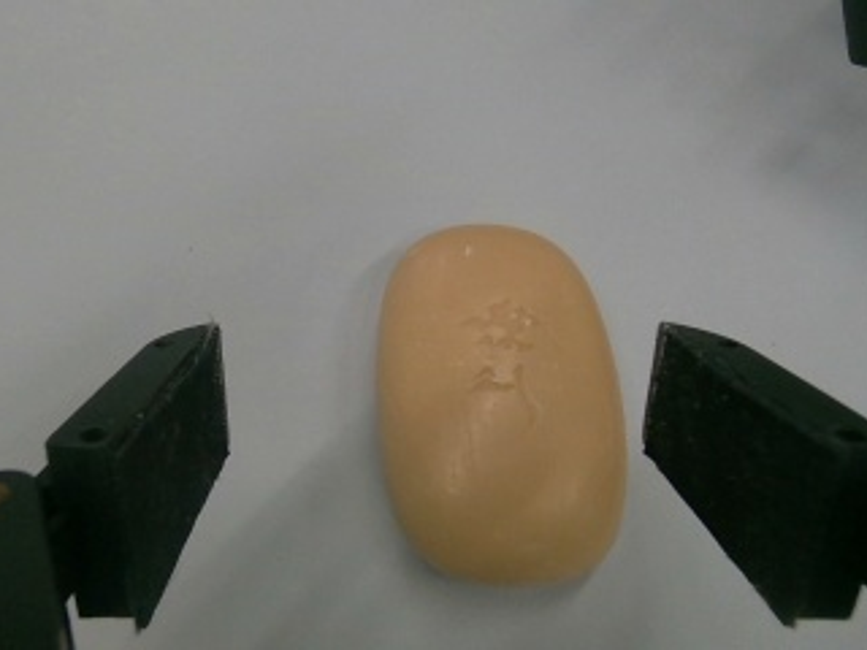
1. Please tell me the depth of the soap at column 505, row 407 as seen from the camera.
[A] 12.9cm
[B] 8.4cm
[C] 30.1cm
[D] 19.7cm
[A] 12.9cm
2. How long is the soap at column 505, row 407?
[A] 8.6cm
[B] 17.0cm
[A] 8.6cm
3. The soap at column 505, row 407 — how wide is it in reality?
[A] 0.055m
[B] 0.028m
[A] 0.055m
